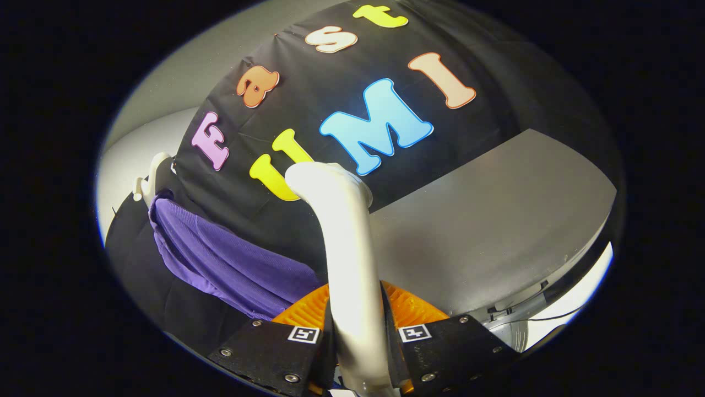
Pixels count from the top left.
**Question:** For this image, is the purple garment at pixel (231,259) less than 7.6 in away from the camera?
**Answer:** no

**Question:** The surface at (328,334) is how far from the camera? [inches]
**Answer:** 2.6 in

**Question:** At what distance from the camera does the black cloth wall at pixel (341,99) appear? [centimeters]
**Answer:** 56.2 cm

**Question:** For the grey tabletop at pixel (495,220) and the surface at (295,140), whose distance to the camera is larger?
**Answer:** the surface at (295,140)

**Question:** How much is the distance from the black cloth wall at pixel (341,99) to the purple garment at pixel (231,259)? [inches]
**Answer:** 26.0 in

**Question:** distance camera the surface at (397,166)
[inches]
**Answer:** 26.7 in

